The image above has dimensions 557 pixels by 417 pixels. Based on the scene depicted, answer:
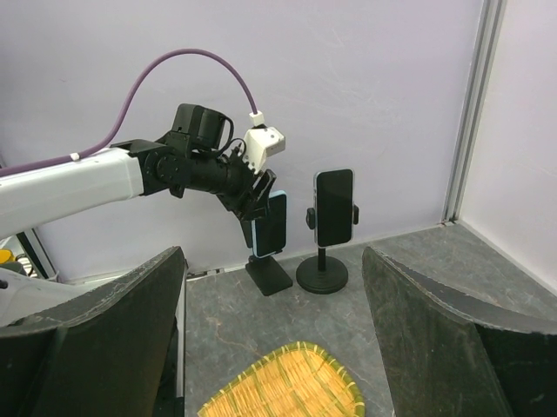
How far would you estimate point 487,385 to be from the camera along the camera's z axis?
0.06 meters

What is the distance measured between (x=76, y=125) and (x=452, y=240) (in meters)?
0.86

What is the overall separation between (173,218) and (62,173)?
1.455ft

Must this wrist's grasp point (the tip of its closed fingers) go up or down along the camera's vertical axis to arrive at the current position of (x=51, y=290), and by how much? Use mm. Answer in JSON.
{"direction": "down", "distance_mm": 71}

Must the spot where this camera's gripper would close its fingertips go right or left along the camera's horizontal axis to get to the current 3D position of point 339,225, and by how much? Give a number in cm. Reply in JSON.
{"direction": "right", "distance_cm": 11.8}

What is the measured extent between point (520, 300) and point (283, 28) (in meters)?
0.69

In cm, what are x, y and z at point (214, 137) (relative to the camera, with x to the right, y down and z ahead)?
(-8.4, -9.6, 45.7)

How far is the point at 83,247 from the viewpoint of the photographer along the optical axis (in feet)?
2.52

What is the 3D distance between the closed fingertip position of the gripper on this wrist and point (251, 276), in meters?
0.63

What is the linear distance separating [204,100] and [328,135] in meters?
0.28

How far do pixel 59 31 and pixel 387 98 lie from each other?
645mm

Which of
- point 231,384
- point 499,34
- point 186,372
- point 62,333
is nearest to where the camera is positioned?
point 62,333

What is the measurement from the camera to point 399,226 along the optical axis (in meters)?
0.94

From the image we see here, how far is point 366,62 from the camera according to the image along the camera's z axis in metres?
0.71

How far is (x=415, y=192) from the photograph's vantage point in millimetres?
898

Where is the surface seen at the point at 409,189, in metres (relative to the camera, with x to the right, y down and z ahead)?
(0.347, -0.051, 0.889)

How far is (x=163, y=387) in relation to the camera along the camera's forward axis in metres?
0.53

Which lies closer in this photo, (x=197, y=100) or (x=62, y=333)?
(x=62, y=333)

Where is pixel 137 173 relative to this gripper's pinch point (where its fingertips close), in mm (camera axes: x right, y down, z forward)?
(-160, -63, 246)

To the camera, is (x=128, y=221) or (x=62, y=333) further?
(x=128, y=221)

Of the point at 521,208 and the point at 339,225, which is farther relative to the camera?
the point at 521,208

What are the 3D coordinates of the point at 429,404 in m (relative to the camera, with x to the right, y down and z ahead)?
(0.039, 0.050, 0.086)

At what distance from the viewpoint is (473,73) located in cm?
75.7

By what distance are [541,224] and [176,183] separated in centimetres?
71.9

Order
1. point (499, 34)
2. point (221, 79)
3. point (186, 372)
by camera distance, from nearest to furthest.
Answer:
point (186, 372)
point (221, 79)
point (499, 34)

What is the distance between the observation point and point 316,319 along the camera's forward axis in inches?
25.38

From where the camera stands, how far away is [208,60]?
25.26 inches
